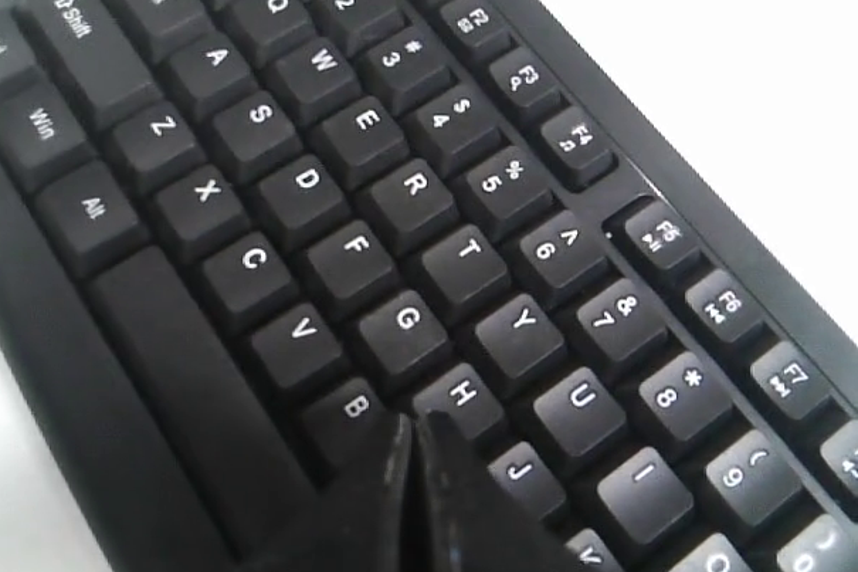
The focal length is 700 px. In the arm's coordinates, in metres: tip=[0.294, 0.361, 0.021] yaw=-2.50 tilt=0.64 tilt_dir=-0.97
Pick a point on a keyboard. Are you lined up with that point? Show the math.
Keyboard: pixel (257, 222)
Spot straight below the gripper: (407, 500)
Gap right in the image ≈ -0.033 m
Gap up in the image ≈ 0.057 m
Image right, in the arm's axes = (cos(yaw), sin(yaw)) = (cos(-2.50), sin(-2.50)) = (-0.801, -0.598)
Image up, in the arm's axes = (-sin(yaw), cos(yaw)) = (0.598, -0.801)
Move = gap right · image right + gap up · image up = -0.033 · (-0.801, -0.598) + 0.057 · (0.598, -0.801) = (0.061, -0.026) m
Target = tip + move = (0.294, 0.361) + (0.061, -0.026) = (0.355, 0.335) m
Distance to move = √(0.061² + (-0.026)²) = 0.066 m
Lined up (within 0.02 m)? 0.066 ≥ 0.02, so no
